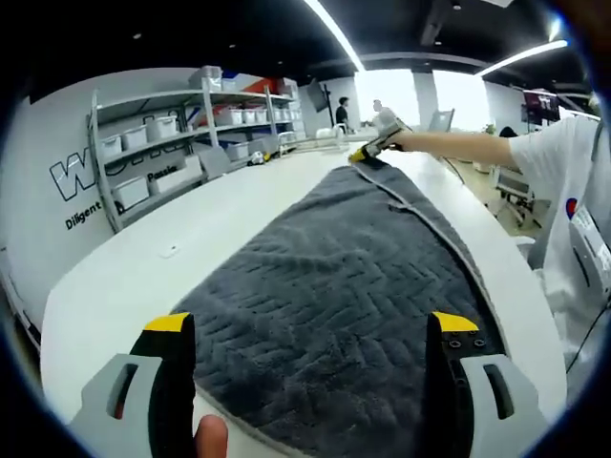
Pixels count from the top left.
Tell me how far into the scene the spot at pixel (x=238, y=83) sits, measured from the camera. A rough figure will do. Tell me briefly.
Its depth is about 322 centimetres.

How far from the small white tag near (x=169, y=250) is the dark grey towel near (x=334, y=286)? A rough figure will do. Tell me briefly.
approx 34 centimetres

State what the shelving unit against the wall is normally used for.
It is normally used for storing and organizing items such as bins.

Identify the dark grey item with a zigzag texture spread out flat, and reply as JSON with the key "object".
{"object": "towel or cloth"}

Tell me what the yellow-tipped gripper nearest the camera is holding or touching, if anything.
It has nothing gripped between its jaws, which are open over the dark grey cloth.

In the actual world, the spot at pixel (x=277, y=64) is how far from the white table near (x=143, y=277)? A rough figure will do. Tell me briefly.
That's roughly 515 centimetres.

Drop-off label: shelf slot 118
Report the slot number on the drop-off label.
The drop-off label gives shelf slot 118.

